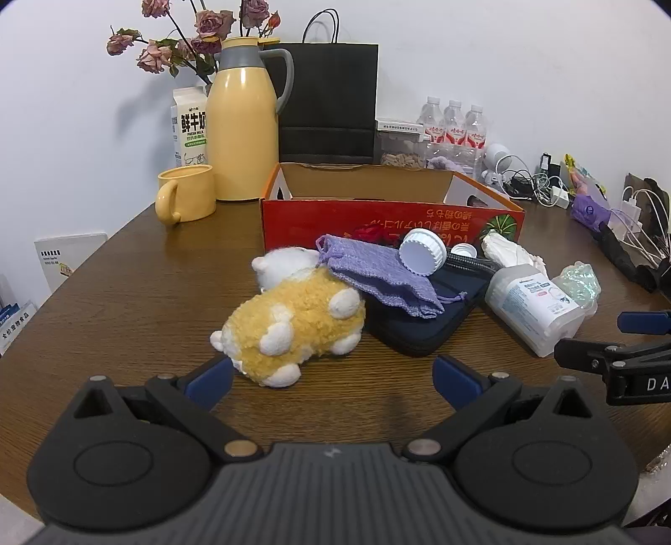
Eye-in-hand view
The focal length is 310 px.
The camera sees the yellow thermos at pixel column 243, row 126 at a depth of 483 millimeters.
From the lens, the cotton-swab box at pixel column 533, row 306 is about 224 millimeters away.
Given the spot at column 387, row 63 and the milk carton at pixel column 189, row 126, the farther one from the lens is the spot at column 387, row 63.
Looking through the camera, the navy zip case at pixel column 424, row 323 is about 227 millimeters away.
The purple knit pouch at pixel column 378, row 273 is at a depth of 212 millimeters.
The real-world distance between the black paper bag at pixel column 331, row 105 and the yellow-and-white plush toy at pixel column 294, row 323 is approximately 583 millimeters.
